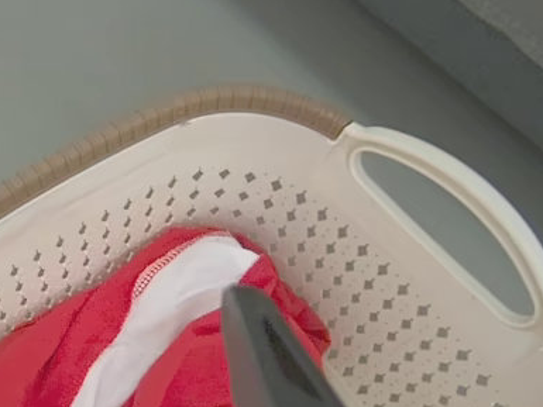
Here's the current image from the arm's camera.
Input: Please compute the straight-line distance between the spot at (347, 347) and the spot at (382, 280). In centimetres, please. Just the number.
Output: 6
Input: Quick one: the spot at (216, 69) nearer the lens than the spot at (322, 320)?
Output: No
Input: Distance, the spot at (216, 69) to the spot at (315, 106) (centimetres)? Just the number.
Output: 20
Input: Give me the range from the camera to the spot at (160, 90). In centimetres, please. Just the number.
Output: 48
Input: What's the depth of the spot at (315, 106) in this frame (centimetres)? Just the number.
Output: 32
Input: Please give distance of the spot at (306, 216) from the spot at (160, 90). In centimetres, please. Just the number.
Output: 18
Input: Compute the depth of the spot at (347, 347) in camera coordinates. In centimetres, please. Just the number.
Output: 38
